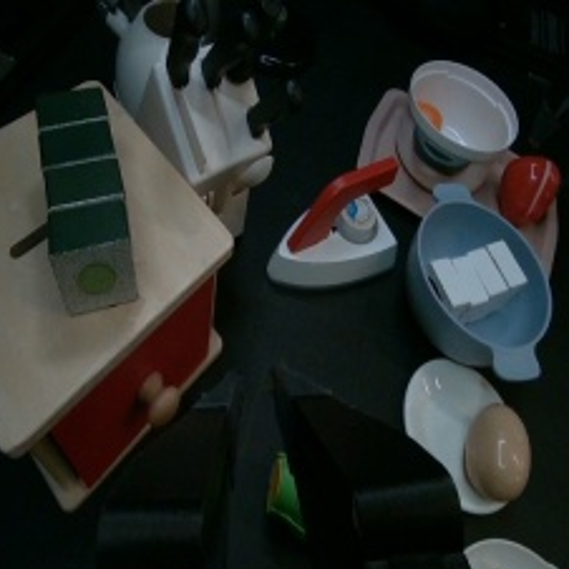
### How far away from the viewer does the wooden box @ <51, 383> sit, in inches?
Around 7.7 in.

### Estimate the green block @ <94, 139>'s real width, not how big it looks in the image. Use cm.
1.8 cm

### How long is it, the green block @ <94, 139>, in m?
That's around 0.034 m.

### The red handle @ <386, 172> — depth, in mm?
The red handle @ <386, 172> sits about 347 mm away.

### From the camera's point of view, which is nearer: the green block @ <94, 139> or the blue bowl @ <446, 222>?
The nearer one is the green block.

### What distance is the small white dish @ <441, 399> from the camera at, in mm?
The depth is 349 mm.

